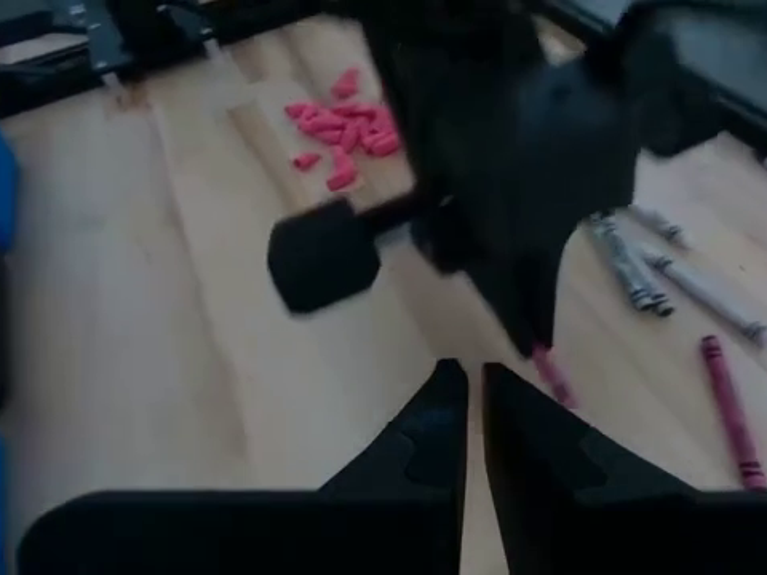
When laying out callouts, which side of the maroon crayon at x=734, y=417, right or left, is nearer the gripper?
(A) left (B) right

(A)

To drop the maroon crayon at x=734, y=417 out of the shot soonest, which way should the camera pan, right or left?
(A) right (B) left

(B)

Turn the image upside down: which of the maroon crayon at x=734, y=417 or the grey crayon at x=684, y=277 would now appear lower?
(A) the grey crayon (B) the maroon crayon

(A)

